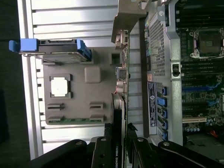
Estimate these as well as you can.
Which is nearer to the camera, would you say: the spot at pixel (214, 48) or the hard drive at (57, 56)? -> The hard drive at (57, 56)
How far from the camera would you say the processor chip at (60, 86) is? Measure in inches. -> About 15.0 in
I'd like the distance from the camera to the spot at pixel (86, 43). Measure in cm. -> About 39.6 cm
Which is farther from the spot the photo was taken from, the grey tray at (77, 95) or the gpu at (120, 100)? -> The grey tray
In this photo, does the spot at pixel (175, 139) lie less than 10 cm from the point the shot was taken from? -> No
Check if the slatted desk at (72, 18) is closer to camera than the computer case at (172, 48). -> No
